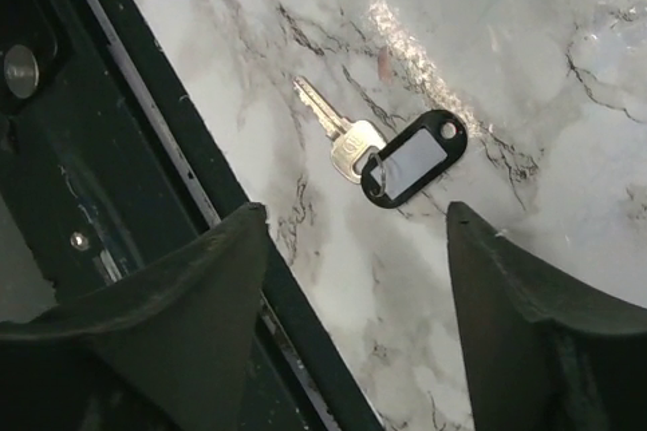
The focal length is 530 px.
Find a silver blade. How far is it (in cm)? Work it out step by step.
Pixel: (335, 126)
Endpoints: (294, 84), (341, 133)
Size in pixels = sqrt((341 - 294)^2 + (133 - 84)^2) = 68 px
Actual size ≈ 3.0 cm
Depth = focal length * actual size / size in pixels = 530 * 3.0 / 68 = 23.4 cm
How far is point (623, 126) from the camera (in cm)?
17.3
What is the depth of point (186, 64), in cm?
25.1
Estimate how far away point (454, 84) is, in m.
0.196
